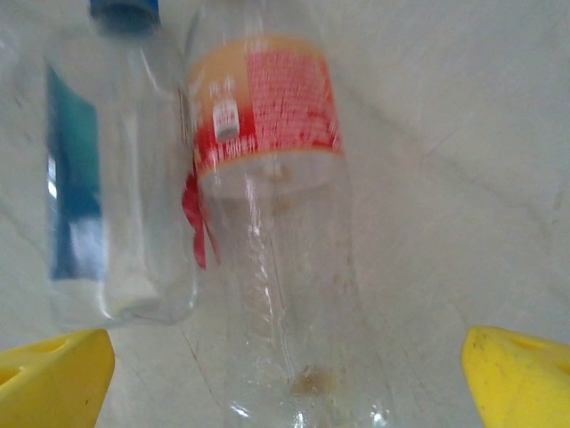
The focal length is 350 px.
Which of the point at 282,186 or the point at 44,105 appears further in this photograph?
the point at 44,105

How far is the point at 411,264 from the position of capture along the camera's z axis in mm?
170

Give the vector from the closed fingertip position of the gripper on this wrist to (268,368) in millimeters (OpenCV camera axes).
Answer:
(-7, 38, 73)

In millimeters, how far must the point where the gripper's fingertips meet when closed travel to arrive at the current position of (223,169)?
64

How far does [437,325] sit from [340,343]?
47 mm

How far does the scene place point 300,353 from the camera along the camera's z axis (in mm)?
166

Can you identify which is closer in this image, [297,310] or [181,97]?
[297,310]

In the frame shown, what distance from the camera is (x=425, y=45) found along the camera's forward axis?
0.19 m

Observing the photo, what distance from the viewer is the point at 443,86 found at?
18.4 centimetres

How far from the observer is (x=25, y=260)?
179 mm

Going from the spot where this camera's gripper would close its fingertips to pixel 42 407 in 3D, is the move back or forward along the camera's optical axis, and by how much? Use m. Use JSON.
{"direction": "back", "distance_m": 0.025}

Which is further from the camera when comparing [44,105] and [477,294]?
[44,105]

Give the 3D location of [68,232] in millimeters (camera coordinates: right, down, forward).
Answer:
(-108, 9, 176)

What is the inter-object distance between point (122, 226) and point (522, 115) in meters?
0.21

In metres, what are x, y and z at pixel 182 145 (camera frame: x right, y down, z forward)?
(-0.052, -0.037, 0.185)

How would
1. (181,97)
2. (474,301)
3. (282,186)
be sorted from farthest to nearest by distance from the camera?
(181,97) > (474,301) > (282,186)

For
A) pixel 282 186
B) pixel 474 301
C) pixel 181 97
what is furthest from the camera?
pixel 181 97

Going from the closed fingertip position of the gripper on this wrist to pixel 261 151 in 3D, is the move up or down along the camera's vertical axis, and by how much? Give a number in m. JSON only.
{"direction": "up", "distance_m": 0.057}

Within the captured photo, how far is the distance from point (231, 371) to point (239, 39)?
0.476 ft

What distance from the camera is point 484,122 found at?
0.18 meters

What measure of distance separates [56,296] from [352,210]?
0.15 meters

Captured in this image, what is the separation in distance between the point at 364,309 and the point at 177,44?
174 mm

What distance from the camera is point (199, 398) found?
16.5 centimetres

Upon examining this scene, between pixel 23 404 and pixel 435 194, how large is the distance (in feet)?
0.57

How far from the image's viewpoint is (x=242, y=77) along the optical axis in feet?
0.41

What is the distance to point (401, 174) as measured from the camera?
0.584 feet

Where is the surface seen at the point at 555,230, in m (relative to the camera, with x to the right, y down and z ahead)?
(0.135, 0.007, 0.170)
